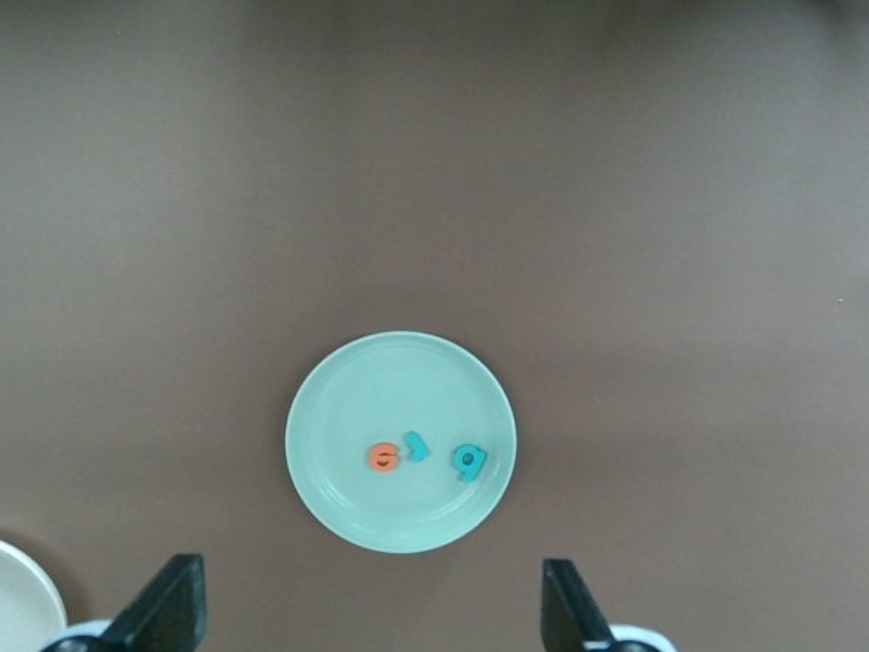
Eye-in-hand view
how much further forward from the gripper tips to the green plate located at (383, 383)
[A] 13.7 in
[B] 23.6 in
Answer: A
